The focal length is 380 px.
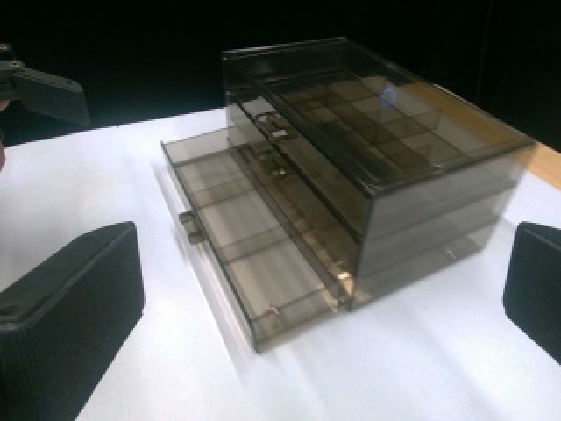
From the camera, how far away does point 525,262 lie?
0.09 m

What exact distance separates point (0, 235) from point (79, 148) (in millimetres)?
136

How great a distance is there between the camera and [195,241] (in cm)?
29.8

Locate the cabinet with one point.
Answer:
(376, 148)

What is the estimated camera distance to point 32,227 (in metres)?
0.33

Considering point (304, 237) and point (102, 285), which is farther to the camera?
point (304, 237)

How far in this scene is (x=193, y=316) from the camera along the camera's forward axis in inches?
10.40

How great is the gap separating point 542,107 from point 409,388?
1.68 meters

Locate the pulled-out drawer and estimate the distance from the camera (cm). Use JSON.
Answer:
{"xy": [251, 246], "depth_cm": 30.2}

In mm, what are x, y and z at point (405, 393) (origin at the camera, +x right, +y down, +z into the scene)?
(74, 109, 224)

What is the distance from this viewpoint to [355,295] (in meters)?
0.25

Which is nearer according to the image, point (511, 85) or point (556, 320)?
point (556, 320)

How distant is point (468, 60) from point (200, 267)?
1526 mm

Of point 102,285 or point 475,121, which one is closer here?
point 102,285

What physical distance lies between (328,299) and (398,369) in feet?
0.20

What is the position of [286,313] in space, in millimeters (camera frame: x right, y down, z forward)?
(4, 64, 238)

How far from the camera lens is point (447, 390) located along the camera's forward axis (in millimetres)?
225

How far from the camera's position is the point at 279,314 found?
0.24 metres

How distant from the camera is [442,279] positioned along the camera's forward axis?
0.947 ft
